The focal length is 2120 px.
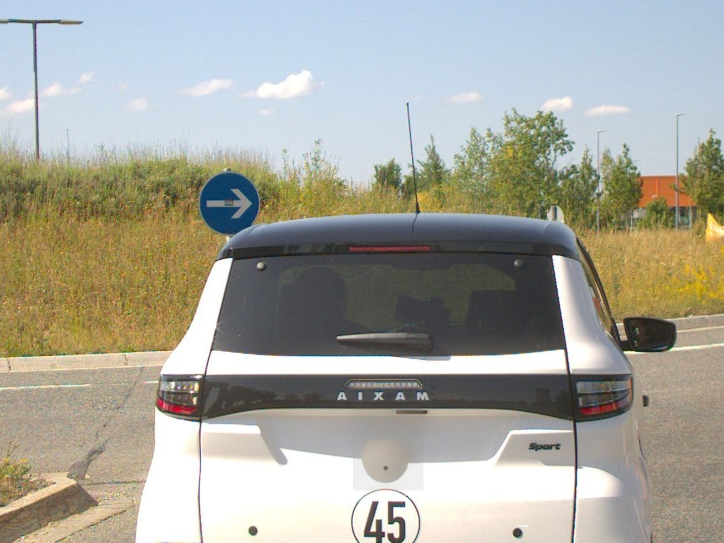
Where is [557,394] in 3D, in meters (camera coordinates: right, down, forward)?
(0.54, 0.34, 5.86)

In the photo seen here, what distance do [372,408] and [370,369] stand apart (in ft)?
0.44

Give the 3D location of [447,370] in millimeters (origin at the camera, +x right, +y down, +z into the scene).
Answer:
(240, 274, 5949)

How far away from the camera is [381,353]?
19.4 feet

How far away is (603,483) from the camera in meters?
5.91

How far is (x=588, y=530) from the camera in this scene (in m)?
5.86

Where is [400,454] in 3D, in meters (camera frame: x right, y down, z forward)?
(0.11, 0.51, 5.95)

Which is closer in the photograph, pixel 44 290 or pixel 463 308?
pixel 463 308

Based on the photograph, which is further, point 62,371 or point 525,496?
point 62,371

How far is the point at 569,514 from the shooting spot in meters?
5.85

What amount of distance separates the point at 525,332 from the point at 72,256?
1676 cm

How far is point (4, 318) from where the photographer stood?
2038cm

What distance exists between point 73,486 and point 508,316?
4.64m

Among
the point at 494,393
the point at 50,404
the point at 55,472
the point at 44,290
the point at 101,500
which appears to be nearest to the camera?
the point at 494,393

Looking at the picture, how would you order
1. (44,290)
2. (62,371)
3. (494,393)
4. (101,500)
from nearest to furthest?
(494,393)
(101,500)
(62,371)
(44,290)

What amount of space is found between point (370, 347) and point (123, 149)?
21.3 meters

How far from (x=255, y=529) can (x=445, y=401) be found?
2.12ft

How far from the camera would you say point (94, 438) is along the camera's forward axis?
42.8 ft

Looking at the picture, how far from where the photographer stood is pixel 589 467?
5.89 meters

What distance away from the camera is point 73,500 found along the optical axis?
32.0 feet

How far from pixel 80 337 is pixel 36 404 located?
3.67 m

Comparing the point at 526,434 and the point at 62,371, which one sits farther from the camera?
the point at 62,371

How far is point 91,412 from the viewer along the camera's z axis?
47.8 ft
